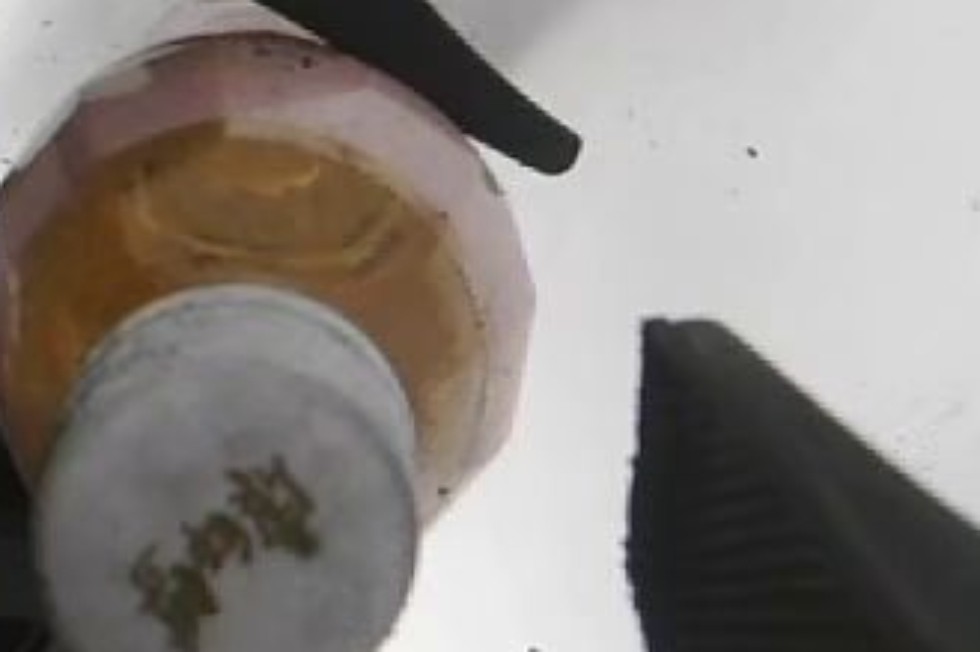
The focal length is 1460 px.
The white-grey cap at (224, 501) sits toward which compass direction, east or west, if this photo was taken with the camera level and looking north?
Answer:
west
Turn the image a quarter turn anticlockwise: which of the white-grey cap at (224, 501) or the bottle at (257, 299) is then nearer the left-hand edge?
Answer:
the bottle
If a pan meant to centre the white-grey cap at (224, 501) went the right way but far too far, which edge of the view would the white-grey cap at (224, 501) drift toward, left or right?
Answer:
right
